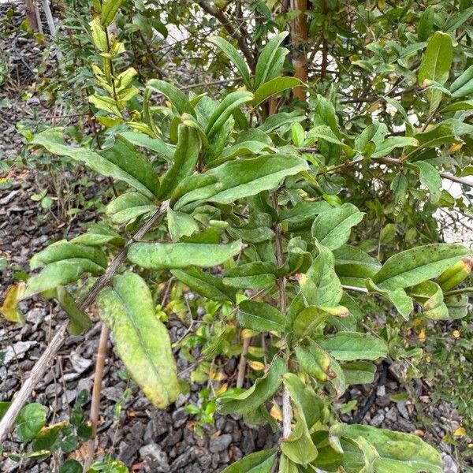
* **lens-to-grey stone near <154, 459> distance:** 793 millimetres
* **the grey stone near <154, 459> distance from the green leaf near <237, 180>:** 462 millimetres
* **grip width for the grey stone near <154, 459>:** 36 millimetres
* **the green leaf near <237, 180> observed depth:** 427 millimetres
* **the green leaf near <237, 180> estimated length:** 79 millimetres
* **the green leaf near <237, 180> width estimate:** 21 millimetres
